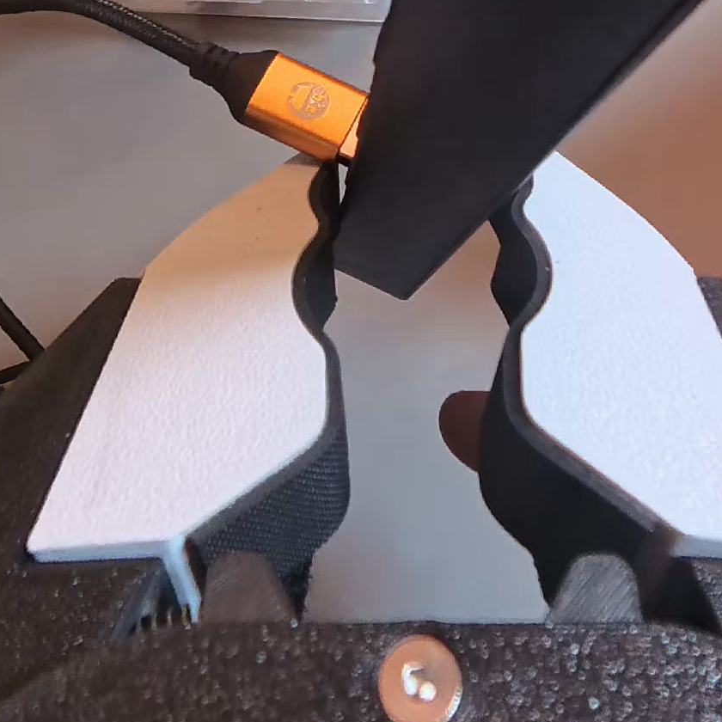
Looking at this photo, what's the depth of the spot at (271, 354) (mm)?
85
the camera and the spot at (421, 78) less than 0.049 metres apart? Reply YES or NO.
NO
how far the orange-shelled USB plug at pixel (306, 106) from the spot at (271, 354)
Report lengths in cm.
5
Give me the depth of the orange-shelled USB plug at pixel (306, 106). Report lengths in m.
0.11
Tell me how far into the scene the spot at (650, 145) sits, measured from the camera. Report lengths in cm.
23
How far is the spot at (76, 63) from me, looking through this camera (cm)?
37
